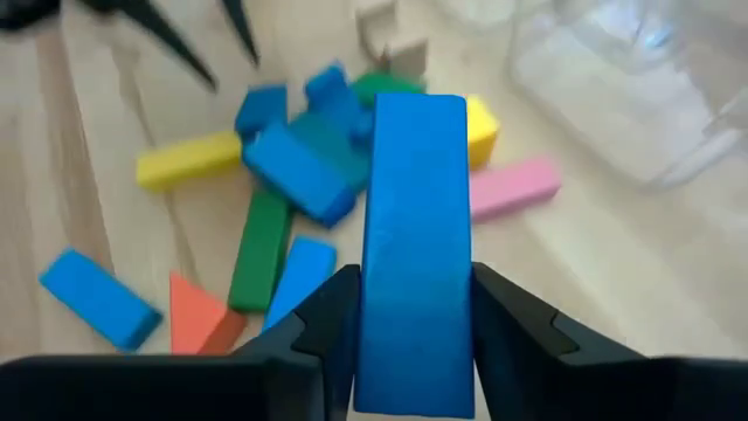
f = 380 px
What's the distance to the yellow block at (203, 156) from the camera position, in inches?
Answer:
About 10.0 inches.
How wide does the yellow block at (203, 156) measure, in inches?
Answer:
About 1.0 inches.
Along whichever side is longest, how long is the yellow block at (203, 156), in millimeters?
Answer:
About 71 millimeters.
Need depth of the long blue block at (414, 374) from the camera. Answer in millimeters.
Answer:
About 87 millimeters.
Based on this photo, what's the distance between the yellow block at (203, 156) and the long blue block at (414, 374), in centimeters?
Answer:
About 22.2 centimeters.
